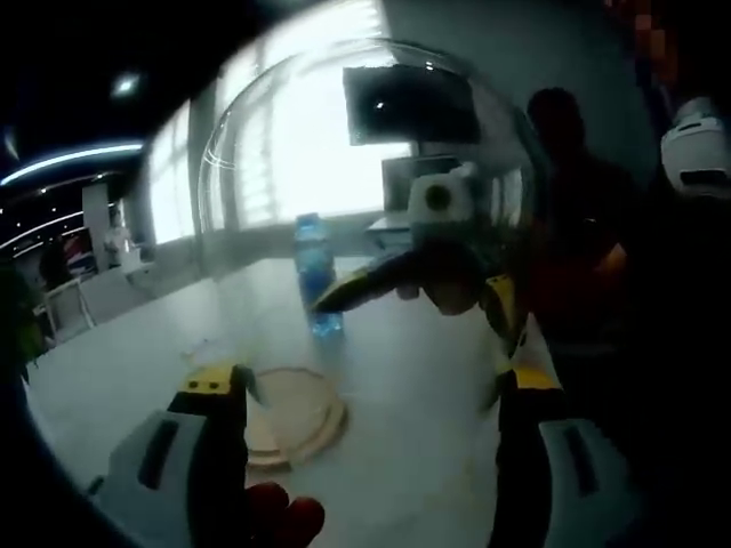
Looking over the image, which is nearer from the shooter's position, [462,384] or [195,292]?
[462,384]

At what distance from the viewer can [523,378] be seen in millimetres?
80

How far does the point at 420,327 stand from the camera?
1.346 feet

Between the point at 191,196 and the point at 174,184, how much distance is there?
1.755ft

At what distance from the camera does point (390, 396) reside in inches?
10.15

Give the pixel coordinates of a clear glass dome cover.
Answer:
(286,160)

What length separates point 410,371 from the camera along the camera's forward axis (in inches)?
11.76

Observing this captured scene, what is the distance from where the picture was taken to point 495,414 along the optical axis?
0.20 m

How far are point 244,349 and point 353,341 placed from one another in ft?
0.67

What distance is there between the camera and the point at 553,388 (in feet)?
0.22

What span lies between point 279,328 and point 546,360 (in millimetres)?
479

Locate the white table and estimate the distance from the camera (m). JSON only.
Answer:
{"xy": [411, 457], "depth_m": 0.169}

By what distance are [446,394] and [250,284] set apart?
30.88 inches

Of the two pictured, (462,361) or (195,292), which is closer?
(462,361)

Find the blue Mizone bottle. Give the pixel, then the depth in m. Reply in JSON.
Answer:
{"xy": [313, 268], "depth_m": 0.380}

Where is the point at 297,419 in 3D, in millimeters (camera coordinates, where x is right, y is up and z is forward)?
(-79, -164, 211)

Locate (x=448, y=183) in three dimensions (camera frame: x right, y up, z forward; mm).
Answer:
(75, 81, 220)

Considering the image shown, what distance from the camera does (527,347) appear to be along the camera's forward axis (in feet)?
0.94

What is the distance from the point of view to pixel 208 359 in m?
0.35

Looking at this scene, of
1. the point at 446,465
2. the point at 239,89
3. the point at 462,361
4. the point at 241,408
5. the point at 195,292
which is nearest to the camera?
the point at 241,408
